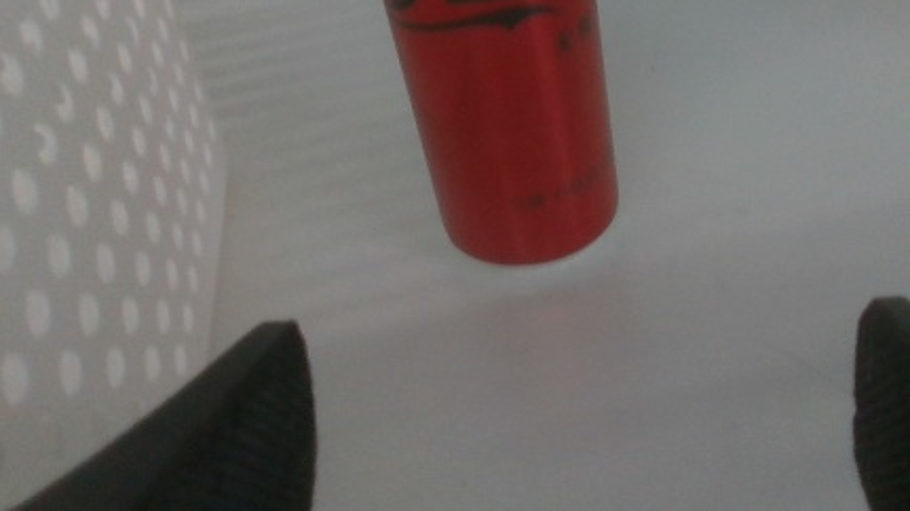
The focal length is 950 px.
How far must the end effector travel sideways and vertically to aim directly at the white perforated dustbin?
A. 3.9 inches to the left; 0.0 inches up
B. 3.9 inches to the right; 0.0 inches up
A
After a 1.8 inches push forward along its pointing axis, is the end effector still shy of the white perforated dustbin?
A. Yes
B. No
A
